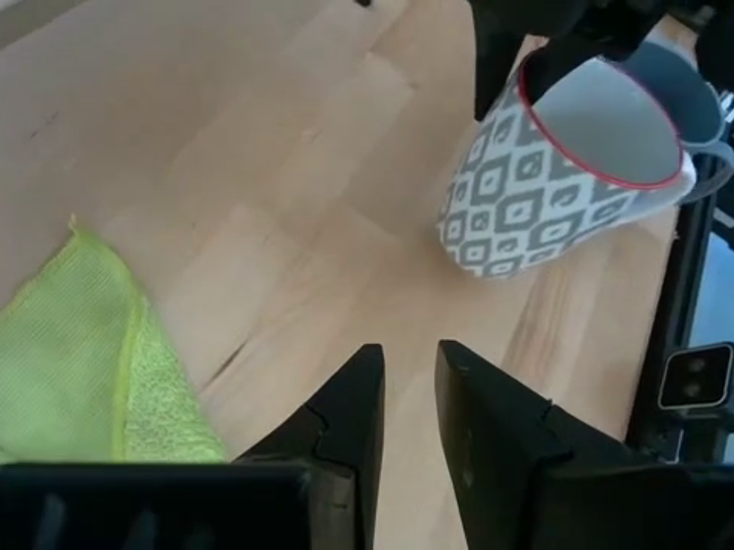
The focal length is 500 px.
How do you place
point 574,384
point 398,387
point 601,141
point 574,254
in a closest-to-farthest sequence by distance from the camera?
point 601,141 → point 398,387 → point 574,384 → point 574,254

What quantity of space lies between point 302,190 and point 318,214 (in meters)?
0.019

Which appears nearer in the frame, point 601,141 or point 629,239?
point 601,141

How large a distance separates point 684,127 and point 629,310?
5.05 inches

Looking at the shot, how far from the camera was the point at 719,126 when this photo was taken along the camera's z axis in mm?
315

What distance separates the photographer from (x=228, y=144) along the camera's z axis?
30.6 centimetres

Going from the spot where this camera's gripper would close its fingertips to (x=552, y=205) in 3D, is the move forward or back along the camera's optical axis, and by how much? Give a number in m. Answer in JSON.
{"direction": "forward", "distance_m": 0.118}

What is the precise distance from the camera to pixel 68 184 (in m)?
0.264

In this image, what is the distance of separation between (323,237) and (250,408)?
11.0 cm

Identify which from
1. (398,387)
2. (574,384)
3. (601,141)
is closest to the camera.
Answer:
(601,141)

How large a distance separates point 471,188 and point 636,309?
7.43 inches

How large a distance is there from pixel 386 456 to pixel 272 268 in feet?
0.396

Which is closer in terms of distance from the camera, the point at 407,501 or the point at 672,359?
the point at 407,501

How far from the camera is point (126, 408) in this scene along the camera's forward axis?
216mm

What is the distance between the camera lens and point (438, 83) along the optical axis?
38.6 cm

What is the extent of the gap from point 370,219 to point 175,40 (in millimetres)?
177

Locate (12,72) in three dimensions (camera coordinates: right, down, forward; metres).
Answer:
(-0.205, -0.117, 0.279)

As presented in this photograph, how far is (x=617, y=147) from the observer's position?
245 millimetres

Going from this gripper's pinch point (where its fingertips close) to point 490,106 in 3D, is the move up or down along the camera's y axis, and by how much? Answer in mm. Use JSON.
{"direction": "up", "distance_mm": 106}

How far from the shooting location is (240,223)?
0.287 m

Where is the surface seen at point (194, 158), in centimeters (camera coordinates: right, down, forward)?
(-10.3, -7.0, 29.4)

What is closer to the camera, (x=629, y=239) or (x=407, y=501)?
(x=407, y=501)

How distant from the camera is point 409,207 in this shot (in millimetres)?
331

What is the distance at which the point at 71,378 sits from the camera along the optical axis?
22.6 cm

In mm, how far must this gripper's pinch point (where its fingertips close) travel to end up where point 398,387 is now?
175

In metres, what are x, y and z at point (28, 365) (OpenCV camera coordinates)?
(-0.157, 0.042, 0.222)

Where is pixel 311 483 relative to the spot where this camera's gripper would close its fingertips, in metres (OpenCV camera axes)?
(-0.011, -0.006, -0.076)
